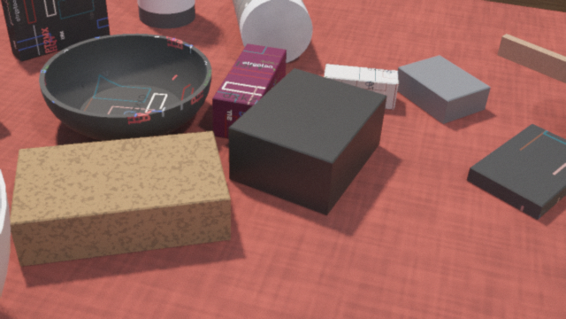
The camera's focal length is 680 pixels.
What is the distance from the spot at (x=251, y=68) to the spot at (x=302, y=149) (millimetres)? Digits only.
120
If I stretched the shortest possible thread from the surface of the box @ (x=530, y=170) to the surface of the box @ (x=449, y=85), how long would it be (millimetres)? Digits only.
43
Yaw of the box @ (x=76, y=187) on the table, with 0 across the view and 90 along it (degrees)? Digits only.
13
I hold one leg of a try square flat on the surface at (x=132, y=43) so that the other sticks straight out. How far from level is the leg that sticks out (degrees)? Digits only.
8
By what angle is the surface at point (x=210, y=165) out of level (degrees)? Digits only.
0
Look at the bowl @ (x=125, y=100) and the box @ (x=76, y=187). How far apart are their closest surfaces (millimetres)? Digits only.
14
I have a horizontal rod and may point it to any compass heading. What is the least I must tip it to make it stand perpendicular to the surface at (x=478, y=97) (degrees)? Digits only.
1
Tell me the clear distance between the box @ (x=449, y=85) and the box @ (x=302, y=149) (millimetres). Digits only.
60
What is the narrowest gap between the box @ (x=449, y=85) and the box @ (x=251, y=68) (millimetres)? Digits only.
90
